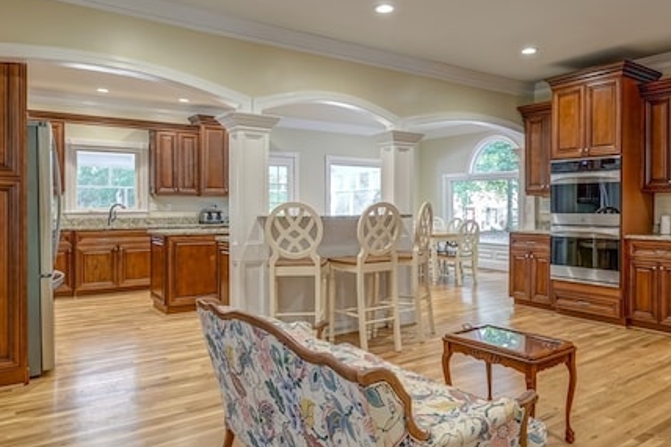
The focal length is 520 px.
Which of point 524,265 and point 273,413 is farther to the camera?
point 524,265

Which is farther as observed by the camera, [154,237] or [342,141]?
[342,141]

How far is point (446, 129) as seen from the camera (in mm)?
10157

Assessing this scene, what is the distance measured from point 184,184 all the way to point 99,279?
181 centimetres

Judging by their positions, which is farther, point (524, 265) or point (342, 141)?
point (342, 141)

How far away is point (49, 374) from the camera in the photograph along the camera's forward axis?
4055mm

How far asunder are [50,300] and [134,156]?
4.58 m

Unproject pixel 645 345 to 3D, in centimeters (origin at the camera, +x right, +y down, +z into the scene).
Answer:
(272, 108, 437)

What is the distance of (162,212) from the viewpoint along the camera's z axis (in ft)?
27.7

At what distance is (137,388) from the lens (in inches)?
146

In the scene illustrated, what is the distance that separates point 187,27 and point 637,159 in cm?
447

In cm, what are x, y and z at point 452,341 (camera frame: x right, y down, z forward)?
(65, 65, 286)

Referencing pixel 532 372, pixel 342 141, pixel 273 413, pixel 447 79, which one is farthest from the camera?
pixel 342 141

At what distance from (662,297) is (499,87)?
3.07 meters

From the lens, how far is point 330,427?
5.15ft

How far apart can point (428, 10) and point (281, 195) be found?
5846 millimetres

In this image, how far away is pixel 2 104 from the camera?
146 inches

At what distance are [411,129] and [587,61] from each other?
208cm

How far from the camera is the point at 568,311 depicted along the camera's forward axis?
5.58 meters

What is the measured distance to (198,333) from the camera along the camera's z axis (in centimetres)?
523

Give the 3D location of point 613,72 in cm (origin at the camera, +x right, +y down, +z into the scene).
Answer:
(279, -151, 502)

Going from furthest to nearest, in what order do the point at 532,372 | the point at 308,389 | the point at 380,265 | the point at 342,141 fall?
1. the point at 342,141
2. the point at 380,265
3. the point at 532,372
4. the point at 308,389

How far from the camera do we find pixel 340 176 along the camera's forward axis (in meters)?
10.3
